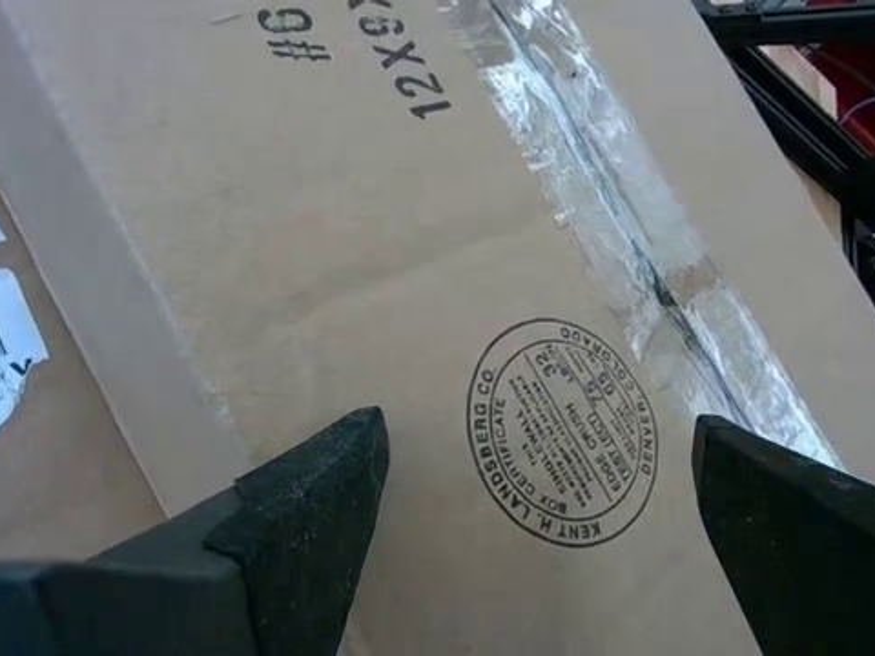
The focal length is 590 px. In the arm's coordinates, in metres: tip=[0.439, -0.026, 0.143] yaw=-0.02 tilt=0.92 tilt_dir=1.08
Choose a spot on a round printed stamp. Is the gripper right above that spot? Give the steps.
Round printed stamp: pixel (560, 434)
Going straight down, the gripper lands at: (484, 457)
Offset right in the picture ~ 0.019 m
Offset up in the picture ~ 0.007 m
Picture right, in the arm's axes = (cos(yaw), sin(yaw)) = (cos(-0.02), sin(-0.02)) = (1.000, -0.020)
Picture up, in the arm's axes = (-sin(yaw), cos(yaw)) = (0.020, 1.000)
Move = offset right * picture right + offset up * picture up = 0.019 * (1.000, -0.020) + 0.007 * (0.020, 1.000) = (0.019, 0.007) m
Goal = tip + move = (0.439, -0.026) + (0.019, 0.007) = (0.458, -0.019) m
Distance to move = sqrt(0.019**2 + 0.007**2) = 0.02025 m
Lined up (within 0.02 m)? 0.02025 >= 0.02, so no
